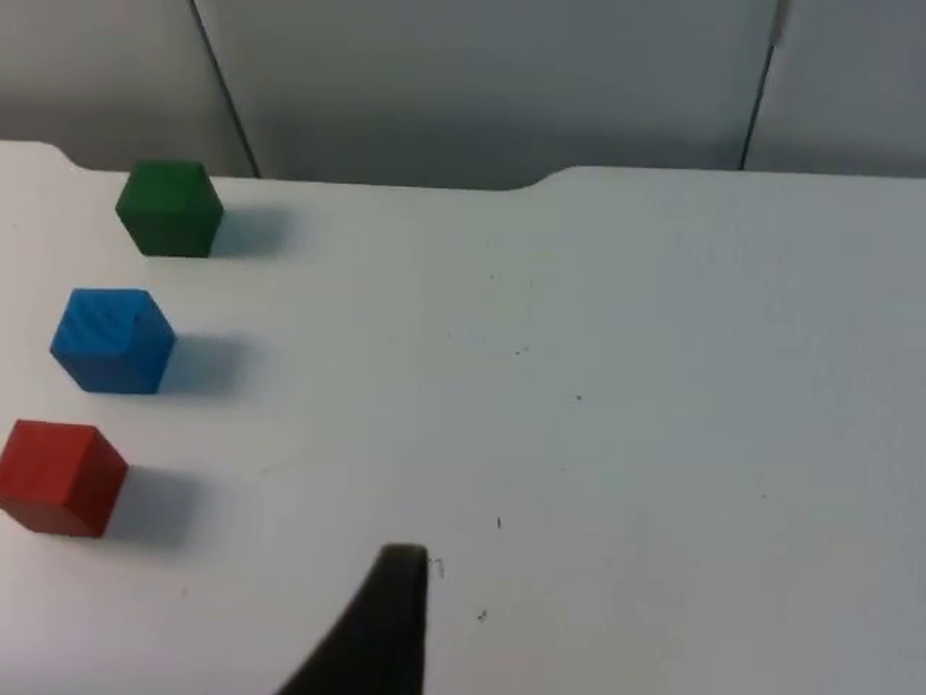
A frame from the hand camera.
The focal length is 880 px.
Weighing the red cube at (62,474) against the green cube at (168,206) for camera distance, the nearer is the red cube.
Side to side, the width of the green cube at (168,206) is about 7.5 centimetres.
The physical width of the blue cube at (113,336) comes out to 7.3 centimetres.
